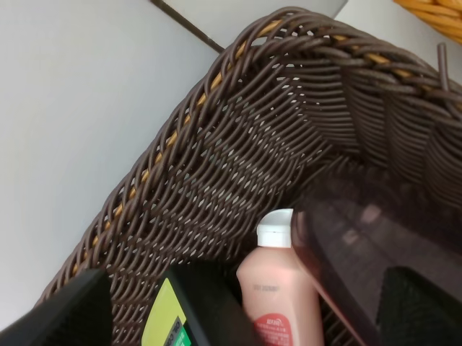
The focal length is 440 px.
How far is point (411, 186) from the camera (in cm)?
21.6
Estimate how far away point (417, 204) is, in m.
0.216
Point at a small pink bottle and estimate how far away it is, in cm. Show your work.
Position in the image: (278, 295)
Edge pixels: (241, 290), (310, 275)
Span in pixels = √((310 - 241)² + (290 - 275)²) = 71 px
Actual span ≈ 3.9 cm
Distance from the camera = focal length · actual span / span in pixels = 440 · 3.9 / 71 = 24.2 cm
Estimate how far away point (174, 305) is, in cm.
23.1
